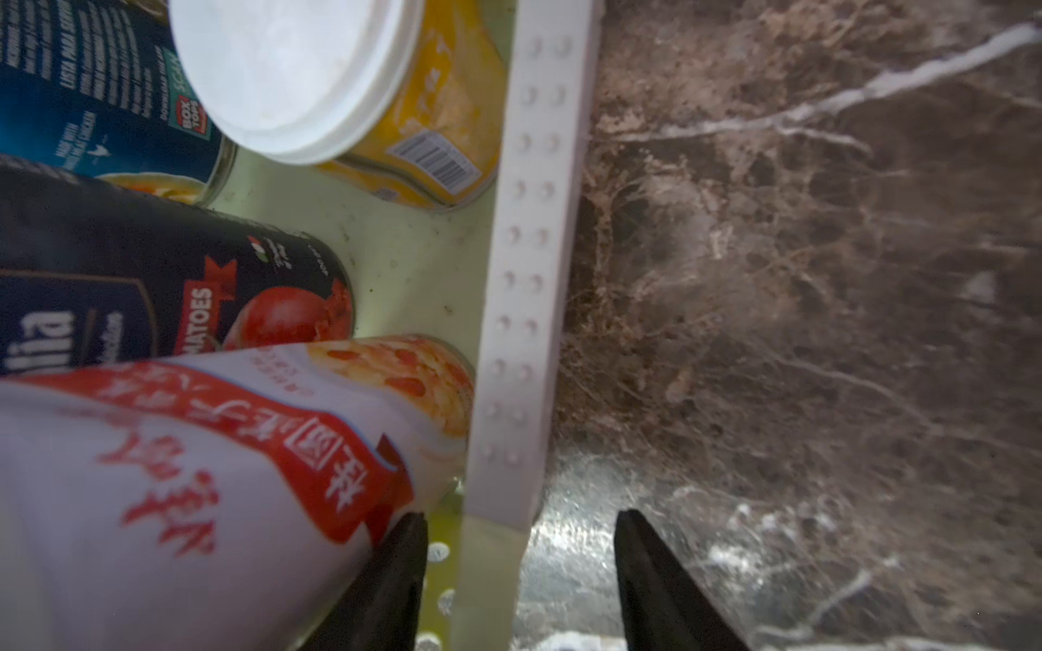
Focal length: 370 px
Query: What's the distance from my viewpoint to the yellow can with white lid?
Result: 8.6 centimetres
